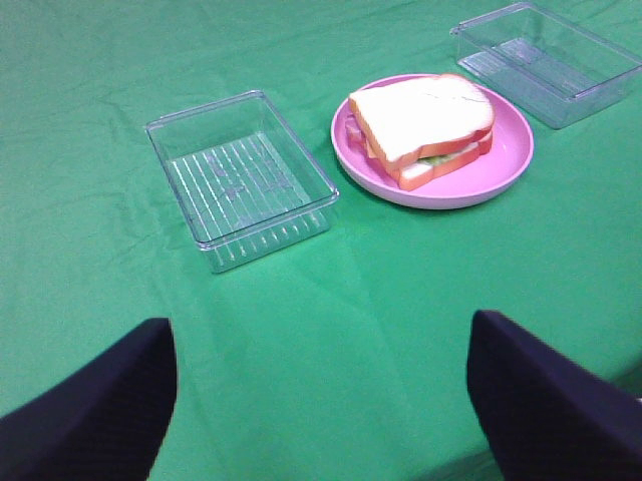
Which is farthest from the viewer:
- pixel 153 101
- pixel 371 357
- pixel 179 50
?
pixel 179 50

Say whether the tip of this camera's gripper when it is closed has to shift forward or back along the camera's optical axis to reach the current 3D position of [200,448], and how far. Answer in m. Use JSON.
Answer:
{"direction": "forward", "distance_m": 0.225}

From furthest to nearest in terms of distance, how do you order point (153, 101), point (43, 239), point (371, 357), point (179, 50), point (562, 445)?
point (179, 50) → point (153, 101) → point (43, 239) → point (371, 357) → point (562, 445)

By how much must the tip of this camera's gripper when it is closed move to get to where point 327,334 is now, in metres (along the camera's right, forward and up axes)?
(0.007, 0.282, -0.062)

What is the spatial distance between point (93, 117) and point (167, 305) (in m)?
0.305

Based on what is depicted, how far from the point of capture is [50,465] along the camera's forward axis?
0.219 ft

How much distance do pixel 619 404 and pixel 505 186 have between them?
42.3cm

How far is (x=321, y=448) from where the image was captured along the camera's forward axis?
13.55 inches

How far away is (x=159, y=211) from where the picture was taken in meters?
0.498

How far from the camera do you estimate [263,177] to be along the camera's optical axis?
1.733 ft

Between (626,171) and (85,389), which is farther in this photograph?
(626,171)

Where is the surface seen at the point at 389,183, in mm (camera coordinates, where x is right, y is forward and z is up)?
(73, 512, 36)

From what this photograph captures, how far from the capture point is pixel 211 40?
0.732 meters

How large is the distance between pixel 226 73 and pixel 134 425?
626 millimetres

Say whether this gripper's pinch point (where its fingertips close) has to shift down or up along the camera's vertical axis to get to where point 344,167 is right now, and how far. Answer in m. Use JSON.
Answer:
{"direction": "up", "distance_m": 0.084}

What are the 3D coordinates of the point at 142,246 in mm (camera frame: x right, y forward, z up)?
(-166, 470, -26)

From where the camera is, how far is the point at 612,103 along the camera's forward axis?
59.9 cm

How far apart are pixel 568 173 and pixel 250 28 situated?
496 mm

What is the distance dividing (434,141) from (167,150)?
28.7cm

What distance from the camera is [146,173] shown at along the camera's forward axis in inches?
21.18

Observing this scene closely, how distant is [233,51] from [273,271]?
1.305 ft

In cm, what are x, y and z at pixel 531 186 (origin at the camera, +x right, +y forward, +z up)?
(21.8, 51.2, 3.3)

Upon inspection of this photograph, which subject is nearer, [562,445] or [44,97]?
[562,445]

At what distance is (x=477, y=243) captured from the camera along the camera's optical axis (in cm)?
46.4

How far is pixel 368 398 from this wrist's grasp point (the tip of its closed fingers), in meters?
0.268

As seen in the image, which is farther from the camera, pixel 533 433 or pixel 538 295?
pixel 538 295

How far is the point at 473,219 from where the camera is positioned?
1.583 ft
